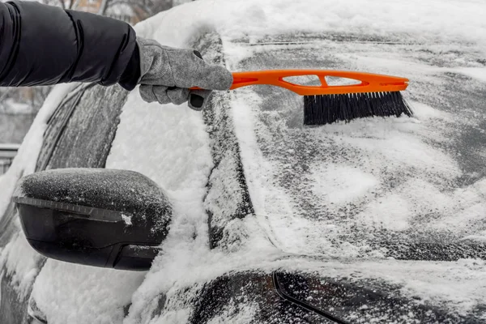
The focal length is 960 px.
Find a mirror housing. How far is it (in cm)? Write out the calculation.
Location: (94, 215)
Opposite edges: (16, 204), (167, 228)
Span in pixels = √((167 − 16)² + (228 − 204)²) = 153 px
Actual span ≈ 20.8 cm
Depth = focal length × actual span ÷ span in pixels = 960 × 20.8 ÷ 153 = 130.5 cm
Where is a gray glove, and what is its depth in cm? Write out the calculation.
Location: (178, 75)
Opposite edges: (141, 65), (228, 88)
Span in pixels = √((228 − 141)² + (88 − 65)²) = 90 px
Actual span ≈ 14.3 cm
Depth = focal length × actual span ÷ span in pixels = 960 × 14.3 ÷ 90 = 152.5 cm
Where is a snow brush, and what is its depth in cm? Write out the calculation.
Location: (337, 95)
Opposite edges: (233, 81), (408, 105)
Span in pixels = √((408 − 233)² + (105 − 81)²) = 177 px
Actual span ≈ 28.4 cm
Depth = focal length × actual span ÷ span in pixels = 960 × 28.4 ÷ 177 = 154.0 cm
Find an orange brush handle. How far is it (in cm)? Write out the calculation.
Location: (324, 87)
Opposite edges: (193, 87), (407, 84)
Span in pixels = √((407 − 193)² + (87 − 84)²) = 214 px
Actual span ≈ 34.7 cm
Depth = focal length × actual span ÷ span in pixels = 960 × 34.7 ÷ 214 = 155.7 cm
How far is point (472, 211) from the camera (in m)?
1.320
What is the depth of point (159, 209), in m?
1.333
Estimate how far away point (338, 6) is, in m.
1.793
